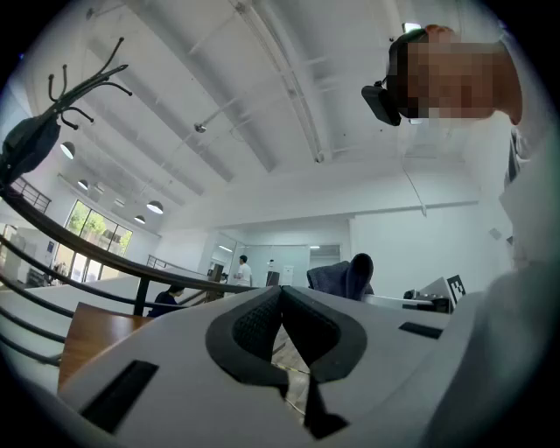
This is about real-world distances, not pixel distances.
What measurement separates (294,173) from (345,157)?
1.378 meters

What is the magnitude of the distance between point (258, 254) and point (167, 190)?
15.912 feet

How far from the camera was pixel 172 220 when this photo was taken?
5.365 m

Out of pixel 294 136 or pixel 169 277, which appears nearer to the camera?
pixel 169 277

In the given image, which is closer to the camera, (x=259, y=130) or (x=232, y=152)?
(x=259, y=130)

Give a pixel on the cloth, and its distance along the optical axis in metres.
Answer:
[346, 278], 0.136 metres

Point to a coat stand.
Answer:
[64,95]

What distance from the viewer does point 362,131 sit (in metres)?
2.326

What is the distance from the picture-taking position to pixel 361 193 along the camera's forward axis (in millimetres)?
2379

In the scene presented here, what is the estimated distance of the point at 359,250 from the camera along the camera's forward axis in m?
2.055

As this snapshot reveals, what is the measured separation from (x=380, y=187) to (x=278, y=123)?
2.601 metres

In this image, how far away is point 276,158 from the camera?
3.552m

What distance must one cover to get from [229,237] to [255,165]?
9.903ft

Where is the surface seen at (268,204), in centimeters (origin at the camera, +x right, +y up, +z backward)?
(-31.1, 51.0, -326.1)

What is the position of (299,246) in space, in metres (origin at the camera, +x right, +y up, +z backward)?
(0.718, -0.818, -4.939)

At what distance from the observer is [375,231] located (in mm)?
2038

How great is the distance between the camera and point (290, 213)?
2.872 metres

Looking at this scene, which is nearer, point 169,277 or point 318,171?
point 169,277

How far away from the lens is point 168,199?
4.897 m
